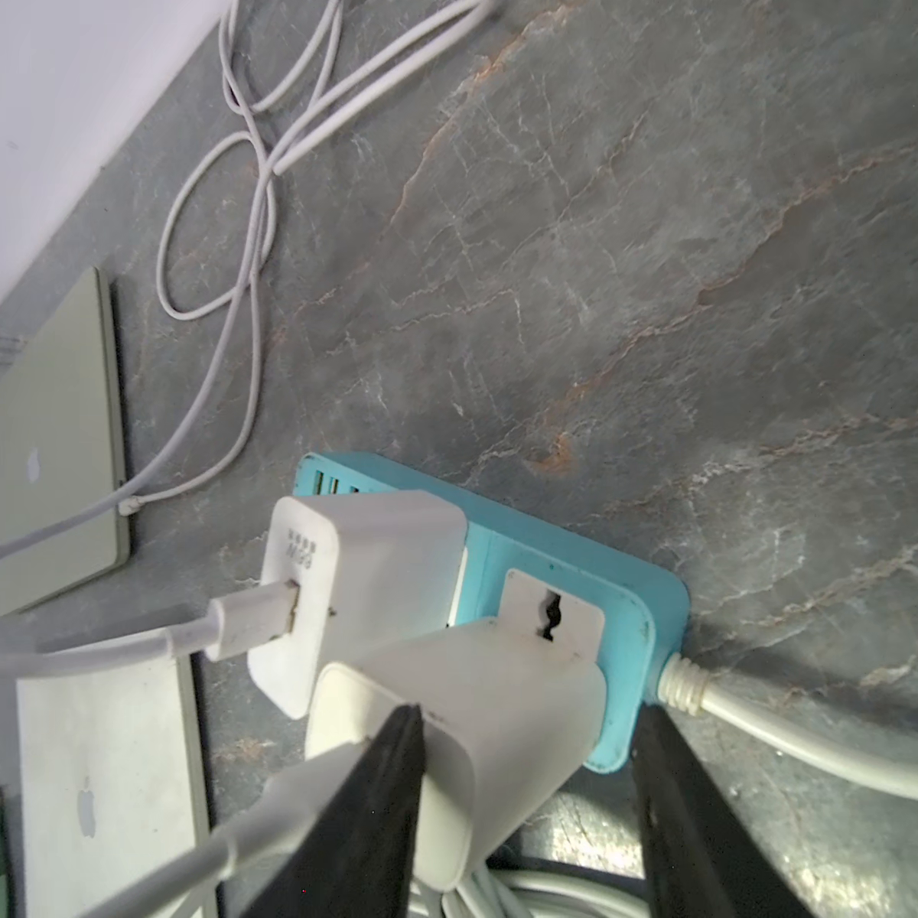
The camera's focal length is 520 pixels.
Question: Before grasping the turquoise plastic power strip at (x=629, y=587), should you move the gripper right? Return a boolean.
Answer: true

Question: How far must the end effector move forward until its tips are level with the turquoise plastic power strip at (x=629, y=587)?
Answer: 4.7 cm

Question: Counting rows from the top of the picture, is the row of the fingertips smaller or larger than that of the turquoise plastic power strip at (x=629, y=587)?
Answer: larger

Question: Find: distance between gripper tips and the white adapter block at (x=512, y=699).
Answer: 1.3 cm

